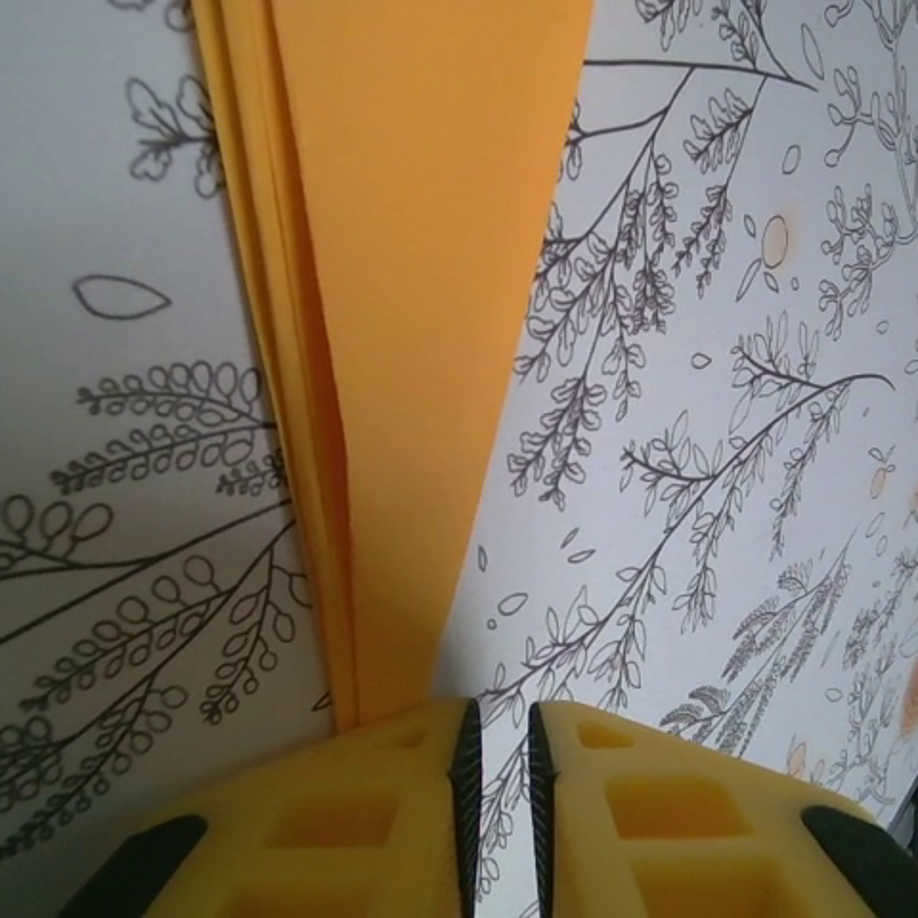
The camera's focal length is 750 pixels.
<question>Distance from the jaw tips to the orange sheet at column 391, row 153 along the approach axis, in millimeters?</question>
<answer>Close to 7 mm.</answer>
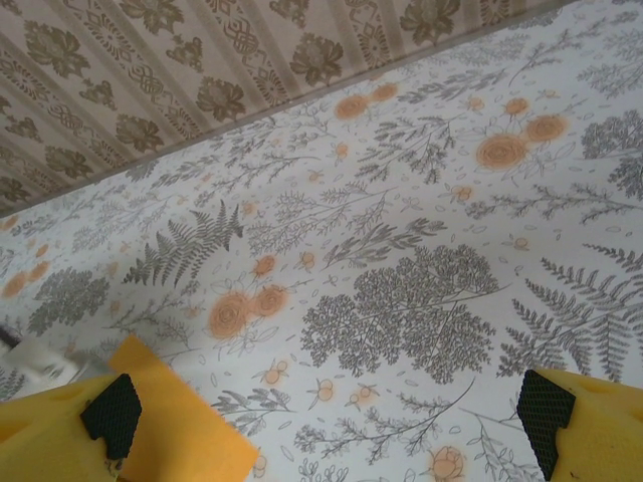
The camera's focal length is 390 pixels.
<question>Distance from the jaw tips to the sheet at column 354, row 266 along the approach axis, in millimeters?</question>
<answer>Close to 225 mm.</answer>
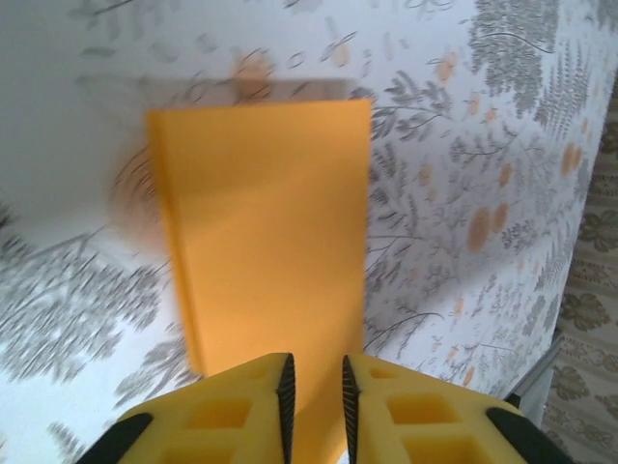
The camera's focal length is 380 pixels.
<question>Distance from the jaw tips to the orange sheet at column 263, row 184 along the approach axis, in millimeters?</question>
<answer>Close to 67 mm.</answer>
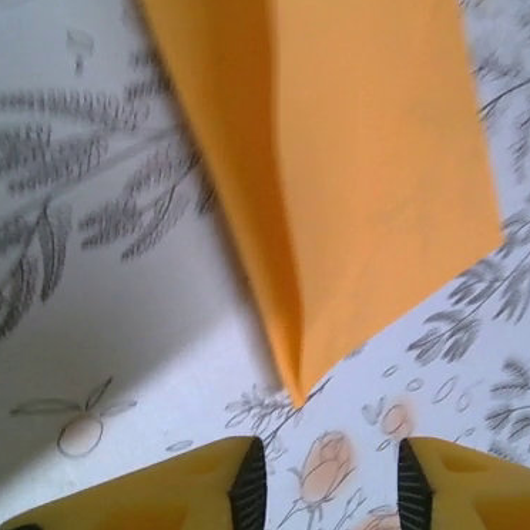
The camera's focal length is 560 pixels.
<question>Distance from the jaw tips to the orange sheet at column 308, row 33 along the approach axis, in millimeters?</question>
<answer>Close to 67 mm.</answer>
